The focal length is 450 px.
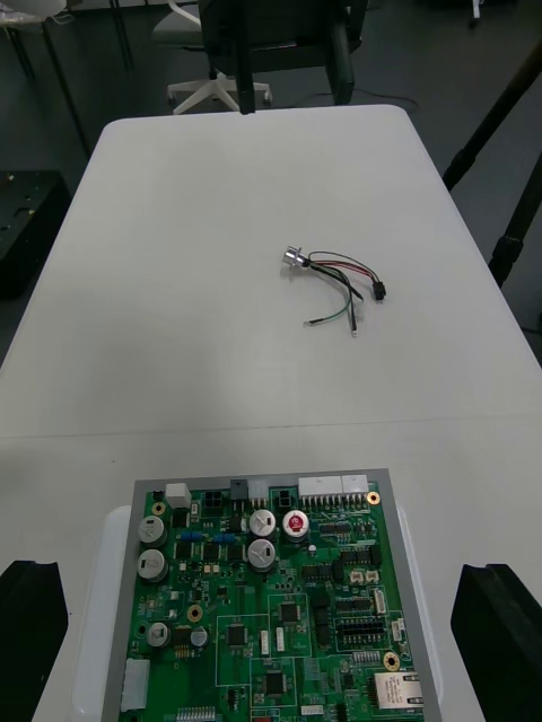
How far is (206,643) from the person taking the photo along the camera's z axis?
26.9 centimetres

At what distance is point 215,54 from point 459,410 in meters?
0.447

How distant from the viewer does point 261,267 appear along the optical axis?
0.717 metres

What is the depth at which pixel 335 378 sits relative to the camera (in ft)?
1.880

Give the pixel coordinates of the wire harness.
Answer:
[332,278]

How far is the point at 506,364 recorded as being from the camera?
57.5 centimetres

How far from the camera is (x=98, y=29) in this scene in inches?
151.91

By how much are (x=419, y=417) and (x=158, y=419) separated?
316 mm

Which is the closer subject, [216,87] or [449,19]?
[216,87]

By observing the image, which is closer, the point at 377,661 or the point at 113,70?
the point at 377,661

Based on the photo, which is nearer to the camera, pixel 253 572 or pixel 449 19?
pixel 253 572

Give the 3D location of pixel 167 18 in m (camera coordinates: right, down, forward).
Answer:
(-0.515, -1.827, 2.328)

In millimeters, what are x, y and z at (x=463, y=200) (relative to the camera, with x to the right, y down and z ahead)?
(972, -794, 2156)

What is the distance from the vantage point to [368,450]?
1.662 feet

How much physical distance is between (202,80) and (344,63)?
296.4 centimetres

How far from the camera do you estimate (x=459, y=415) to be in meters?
0.530

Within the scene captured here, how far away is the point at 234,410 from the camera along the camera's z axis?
1.802 ft

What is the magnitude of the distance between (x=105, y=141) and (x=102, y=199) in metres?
0.260
